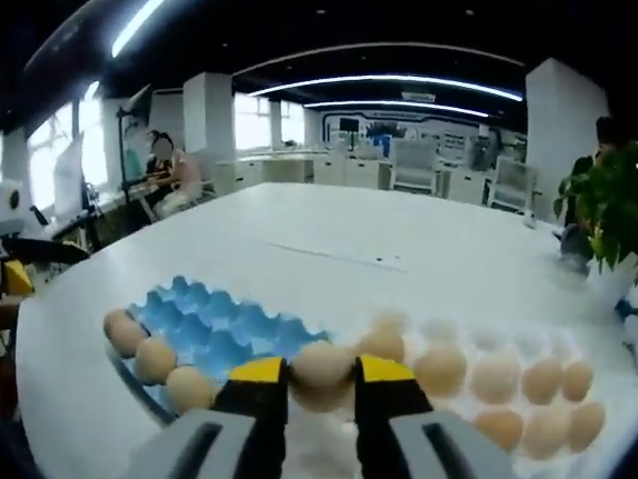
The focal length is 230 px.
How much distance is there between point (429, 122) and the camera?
5.630m

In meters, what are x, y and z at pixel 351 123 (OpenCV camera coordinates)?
(0.786, -2.825, 5.167)

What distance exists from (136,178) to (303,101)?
5873 millimetres

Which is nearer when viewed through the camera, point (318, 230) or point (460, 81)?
point (318, 230)

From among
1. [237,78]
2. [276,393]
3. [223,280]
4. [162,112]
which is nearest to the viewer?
[276,393]

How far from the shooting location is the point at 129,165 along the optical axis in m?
1.275

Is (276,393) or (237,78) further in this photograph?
(237,78)

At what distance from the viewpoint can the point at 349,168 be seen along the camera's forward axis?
97.97 inches

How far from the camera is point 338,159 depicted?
99.38 inches

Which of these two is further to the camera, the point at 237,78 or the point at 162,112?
the point at 237,78

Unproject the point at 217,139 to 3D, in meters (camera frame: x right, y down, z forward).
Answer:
(-1.862, -1.854, 3.729)

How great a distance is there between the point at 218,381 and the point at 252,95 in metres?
6.423

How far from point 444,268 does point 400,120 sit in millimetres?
6852

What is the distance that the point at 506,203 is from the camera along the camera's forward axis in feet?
6.027

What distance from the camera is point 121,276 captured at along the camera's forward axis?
336 mm

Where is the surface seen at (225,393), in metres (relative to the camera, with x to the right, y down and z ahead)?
(-0.033, 0.053, 0.064)

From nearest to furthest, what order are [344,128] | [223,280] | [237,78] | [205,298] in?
[205,298] < [223,280] < [237,78] < [344,128]

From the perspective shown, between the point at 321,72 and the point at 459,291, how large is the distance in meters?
5.277

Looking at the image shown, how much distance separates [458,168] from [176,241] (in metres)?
2.704

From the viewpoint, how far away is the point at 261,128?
5.572m

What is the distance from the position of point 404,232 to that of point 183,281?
0.440 m

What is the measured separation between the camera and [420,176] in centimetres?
217.4

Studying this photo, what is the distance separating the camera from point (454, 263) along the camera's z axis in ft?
1.185
